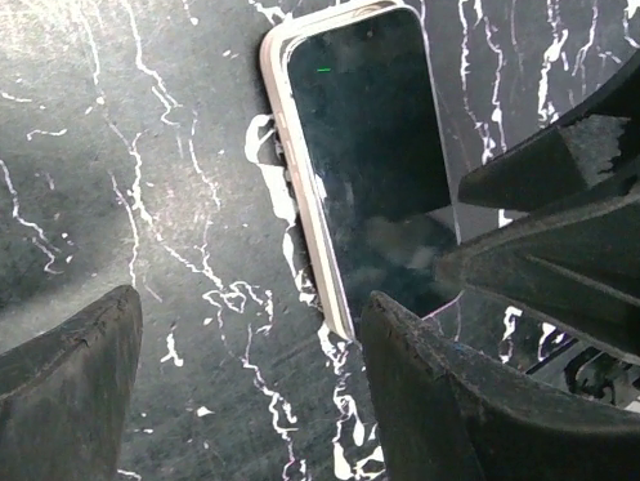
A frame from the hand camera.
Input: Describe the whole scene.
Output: A phone with a pale edge or case lies face up on a dark surface patterned with white veins. Dark gripper fingers reach in from the bottom and the right side, with two of them close to the phone. Light reflects off the surface at the upper left.
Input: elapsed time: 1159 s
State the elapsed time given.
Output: 1159 s
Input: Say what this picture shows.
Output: A smartphone with a dark screen lies on a black surface with white marble-like veins, with dark gripper fingers around it.
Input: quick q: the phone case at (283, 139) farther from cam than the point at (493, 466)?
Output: yes
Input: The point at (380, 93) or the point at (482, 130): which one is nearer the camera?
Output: the point at (380, 93)
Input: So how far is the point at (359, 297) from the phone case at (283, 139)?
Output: 0.083 m
